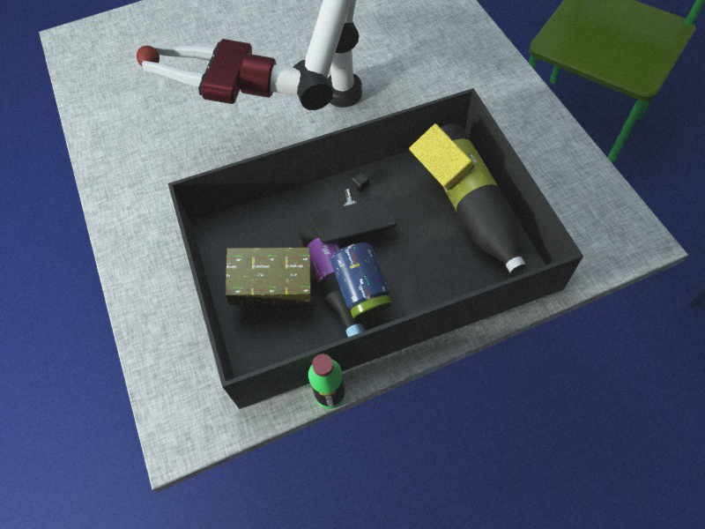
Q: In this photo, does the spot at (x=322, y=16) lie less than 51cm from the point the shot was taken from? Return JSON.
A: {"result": false}
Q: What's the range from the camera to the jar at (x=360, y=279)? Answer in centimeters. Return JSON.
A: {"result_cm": 95.2}
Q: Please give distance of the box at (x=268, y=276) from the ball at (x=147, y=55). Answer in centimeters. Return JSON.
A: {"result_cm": 45.2}
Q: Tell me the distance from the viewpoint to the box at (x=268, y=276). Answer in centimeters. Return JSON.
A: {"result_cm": 98.8}
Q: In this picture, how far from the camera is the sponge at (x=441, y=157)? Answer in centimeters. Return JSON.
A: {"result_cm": 107.4}
